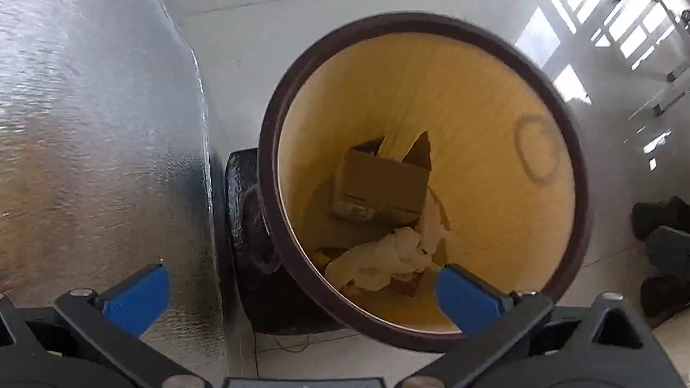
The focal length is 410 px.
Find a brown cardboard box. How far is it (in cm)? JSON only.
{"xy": [380, 186], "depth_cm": 39.3}
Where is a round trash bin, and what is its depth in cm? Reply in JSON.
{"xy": [423, 179], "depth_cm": 39.6}
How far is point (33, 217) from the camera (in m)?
0.135
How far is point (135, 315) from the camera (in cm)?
11.0
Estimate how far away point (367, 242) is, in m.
0.454
